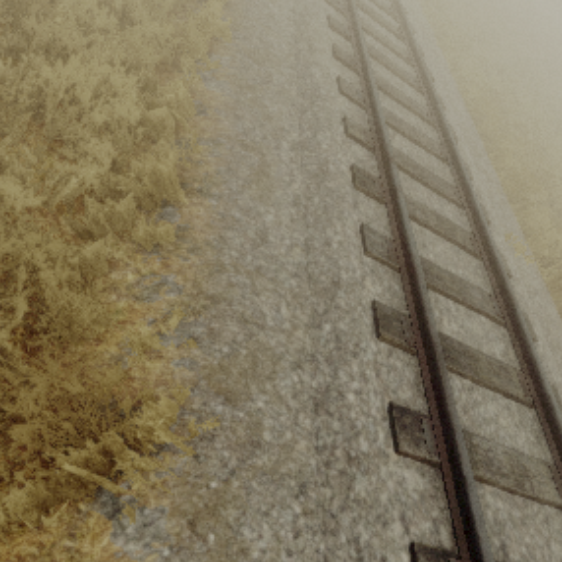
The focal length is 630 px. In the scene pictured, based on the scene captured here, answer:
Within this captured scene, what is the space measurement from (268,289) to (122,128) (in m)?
1.98

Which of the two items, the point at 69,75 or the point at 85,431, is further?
the point at 69,75

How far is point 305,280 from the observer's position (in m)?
5.42

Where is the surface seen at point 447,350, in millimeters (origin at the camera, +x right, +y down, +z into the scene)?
(1546, 636, 5572)

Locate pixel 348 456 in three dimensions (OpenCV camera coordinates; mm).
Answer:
(486, 1187, 4213)

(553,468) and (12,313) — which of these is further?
(553,468)

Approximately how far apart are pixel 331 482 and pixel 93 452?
147 centimetres

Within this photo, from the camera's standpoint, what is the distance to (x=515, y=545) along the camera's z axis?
447cm

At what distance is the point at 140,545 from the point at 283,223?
318 cm

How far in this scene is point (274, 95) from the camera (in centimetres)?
745

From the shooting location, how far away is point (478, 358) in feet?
19.0

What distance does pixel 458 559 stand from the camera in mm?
3986

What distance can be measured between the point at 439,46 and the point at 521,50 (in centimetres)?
1167

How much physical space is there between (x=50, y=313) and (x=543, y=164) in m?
12.3

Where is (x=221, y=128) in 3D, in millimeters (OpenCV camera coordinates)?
(-537, -1510, 6392)

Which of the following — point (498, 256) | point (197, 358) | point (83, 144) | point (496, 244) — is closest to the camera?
point (197, 358)

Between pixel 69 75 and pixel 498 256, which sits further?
pixel 498 256

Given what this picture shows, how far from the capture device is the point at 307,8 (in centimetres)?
1002

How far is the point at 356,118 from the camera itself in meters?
8.10

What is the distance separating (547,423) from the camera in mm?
5692

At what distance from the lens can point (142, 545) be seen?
3359 millimetres

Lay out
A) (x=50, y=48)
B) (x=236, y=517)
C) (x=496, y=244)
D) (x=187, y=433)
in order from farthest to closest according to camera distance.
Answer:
1. (x=496, y=244)
2. (x=50, y=48)
3. (x=187, y=433)
4. (x=236, y=517)

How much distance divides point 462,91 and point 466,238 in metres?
7.83
